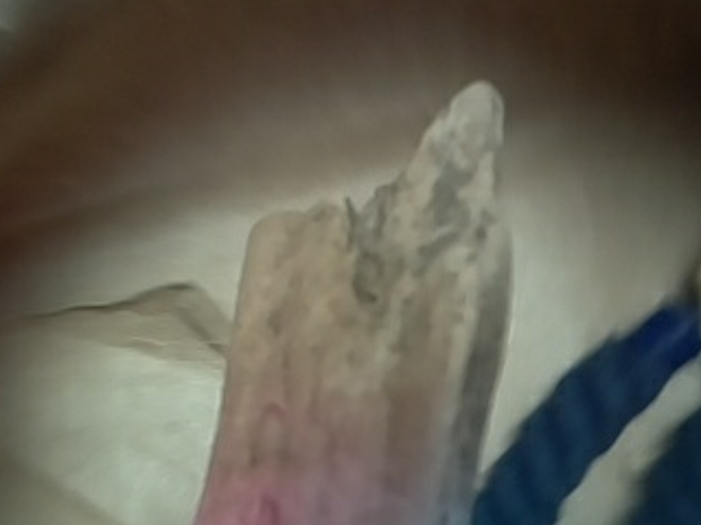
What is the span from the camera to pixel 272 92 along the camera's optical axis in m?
0.166

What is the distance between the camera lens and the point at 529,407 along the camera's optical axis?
0.167 metres

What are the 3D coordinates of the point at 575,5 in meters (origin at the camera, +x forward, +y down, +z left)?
(0.169, -0.055, -0.048)

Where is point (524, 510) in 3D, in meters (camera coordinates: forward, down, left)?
(0.161, 0.055, -0.040)

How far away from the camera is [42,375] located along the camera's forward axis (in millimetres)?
165

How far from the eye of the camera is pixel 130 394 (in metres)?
0.167

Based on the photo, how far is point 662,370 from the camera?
0.168 metres

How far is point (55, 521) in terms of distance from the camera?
158mm

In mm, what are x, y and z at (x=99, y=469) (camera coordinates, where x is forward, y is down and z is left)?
(162, 48, 59)

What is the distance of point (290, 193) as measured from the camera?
0.173 meters

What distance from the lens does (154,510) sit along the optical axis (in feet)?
0.526

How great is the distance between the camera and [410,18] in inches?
6.53
